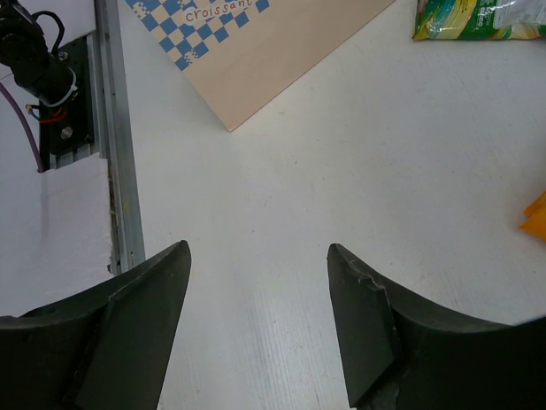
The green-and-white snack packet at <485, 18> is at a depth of 35.1 cm.
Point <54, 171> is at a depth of 49.5 cm.
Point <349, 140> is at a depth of 37.6 cm.
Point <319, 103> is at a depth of 40.2 cm.
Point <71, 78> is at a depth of 50.5 cm.
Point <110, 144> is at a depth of 47.7 cm.
